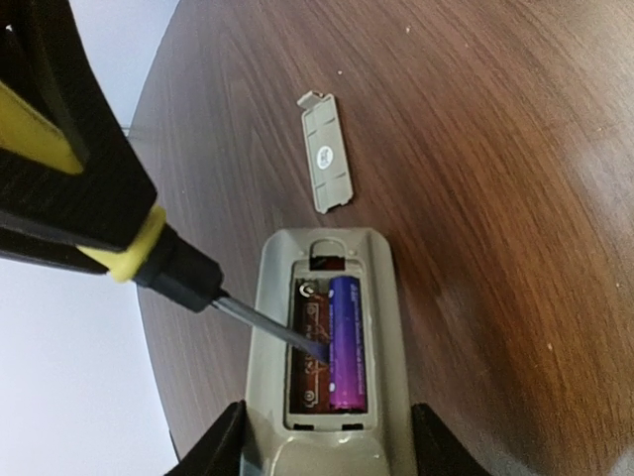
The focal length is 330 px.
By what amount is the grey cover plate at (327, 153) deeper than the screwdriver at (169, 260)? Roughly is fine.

Approx. 9 cm

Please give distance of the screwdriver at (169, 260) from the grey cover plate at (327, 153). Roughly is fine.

Approx. 11 cm

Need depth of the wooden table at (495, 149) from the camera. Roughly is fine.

Approx. 10 cm

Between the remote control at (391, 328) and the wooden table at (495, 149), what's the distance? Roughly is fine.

Approx. 7 cm

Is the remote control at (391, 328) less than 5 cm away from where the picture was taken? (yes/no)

No

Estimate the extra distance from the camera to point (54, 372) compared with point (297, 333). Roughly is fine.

Approx. 29 cm

